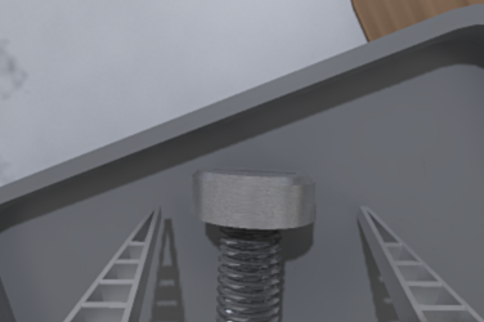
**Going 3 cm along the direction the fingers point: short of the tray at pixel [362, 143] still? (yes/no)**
no

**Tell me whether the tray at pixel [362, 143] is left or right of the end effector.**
The tray at pixel [362, 143]? right.

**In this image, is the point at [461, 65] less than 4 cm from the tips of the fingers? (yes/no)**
no

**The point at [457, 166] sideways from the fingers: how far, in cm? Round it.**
Best guess: 7 cm to the right.

